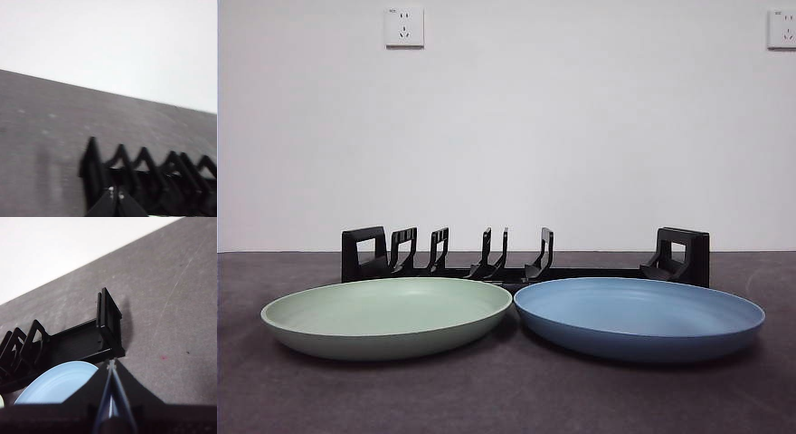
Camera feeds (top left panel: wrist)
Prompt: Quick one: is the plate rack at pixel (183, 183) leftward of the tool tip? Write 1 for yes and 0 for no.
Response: 0

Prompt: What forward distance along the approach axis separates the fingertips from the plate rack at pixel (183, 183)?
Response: 13.1 in

